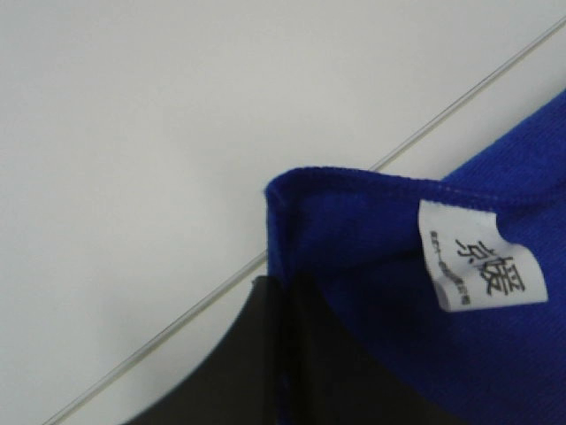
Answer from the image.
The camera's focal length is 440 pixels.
Q: What's the grasp width for the tag? Roughly is fine. Write numbers in words.
A: Three centimetres.
Q: Estimate the distance between the camera and the tag. Roughly is fine. Write numbers in words.
A: Sixteen centimetres.
